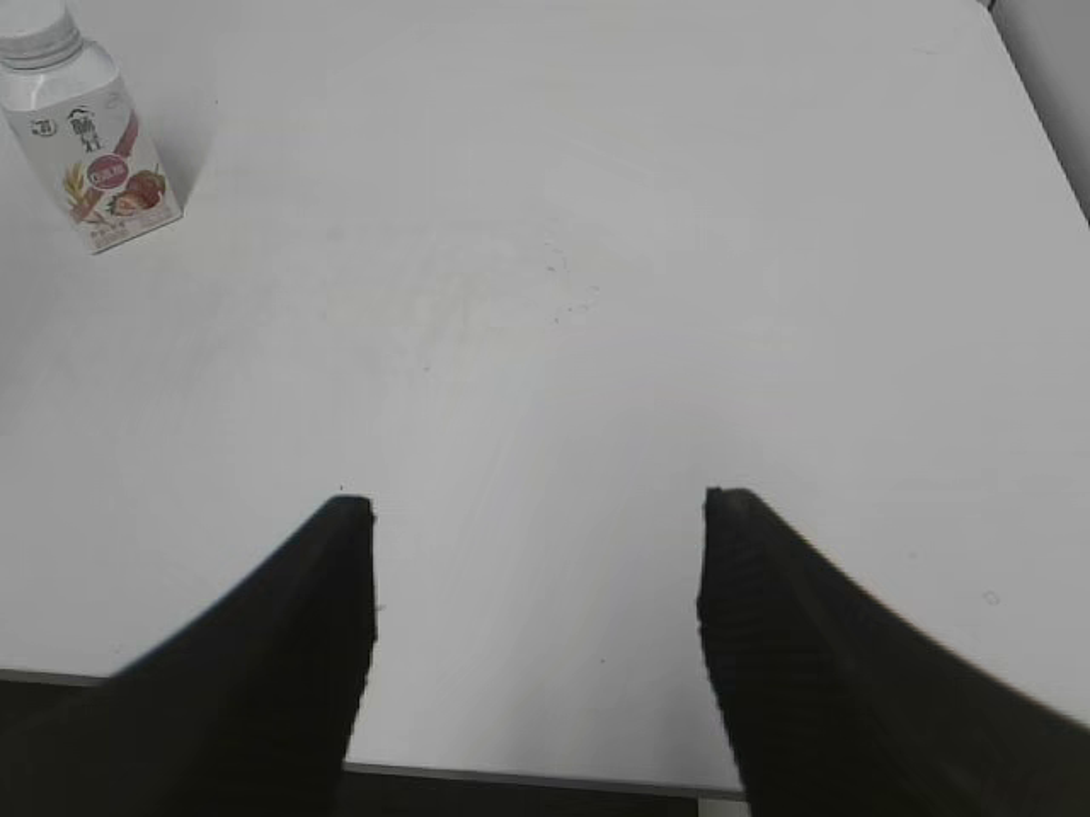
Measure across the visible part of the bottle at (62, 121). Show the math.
True size ≈ 5.4 cm
Endpoints: (19, 142), (127, 92)
Size in pixels = √((127 − 19)² + (142 − 92)²) = 119 px
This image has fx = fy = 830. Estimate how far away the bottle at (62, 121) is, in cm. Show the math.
Distance = focal length × true size / size in pixels = 830 × 5.4 / 119 = 37.7 cm
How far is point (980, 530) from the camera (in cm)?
38.1
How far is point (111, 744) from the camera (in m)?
0.065
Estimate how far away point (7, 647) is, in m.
0.341
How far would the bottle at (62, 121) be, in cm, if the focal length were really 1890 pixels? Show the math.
Distance = focal length × true size / size in pixels = 1890 × 5.4 / 119 = 85.8 cm
